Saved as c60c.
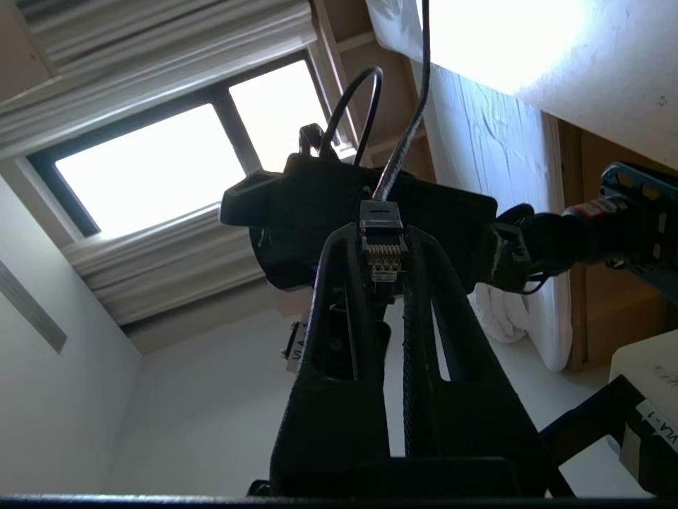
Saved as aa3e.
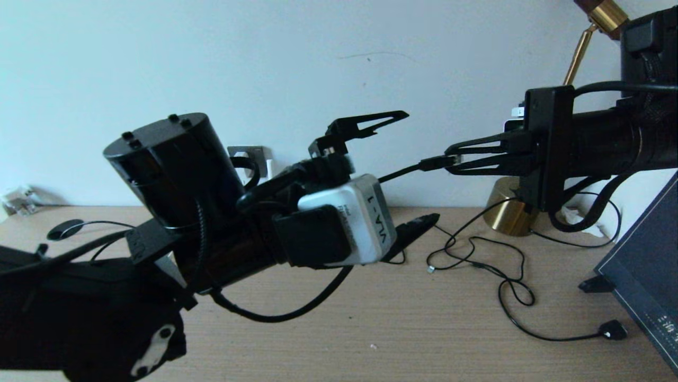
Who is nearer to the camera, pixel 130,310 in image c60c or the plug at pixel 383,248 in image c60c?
the plug at pixel 383,248 in image c60c
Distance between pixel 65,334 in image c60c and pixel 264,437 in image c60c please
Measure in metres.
1.23 m
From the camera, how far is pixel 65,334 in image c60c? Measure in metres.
2.48 m
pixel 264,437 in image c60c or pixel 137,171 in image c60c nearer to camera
pixel 264,437 in image c60c
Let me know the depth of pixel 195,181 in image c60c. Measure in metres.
2.73 m
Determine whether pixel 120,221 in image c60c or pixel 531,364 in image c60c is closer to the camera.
pixel 531,364 in image c60c
